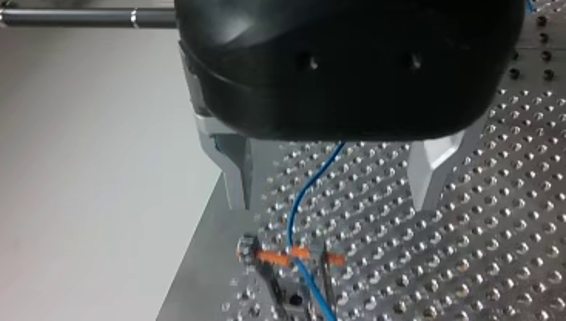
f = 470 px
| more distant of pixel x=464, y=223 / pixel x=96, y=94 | Pixel x=96, y=94. |
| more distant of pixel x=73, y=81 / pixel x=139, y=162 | Pixel x=73, y=81. |
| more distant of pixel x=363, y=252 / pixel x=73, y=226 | Pixel x=73, y=226. |
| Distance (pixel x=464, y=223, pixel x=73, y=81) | 1.86 meters. |
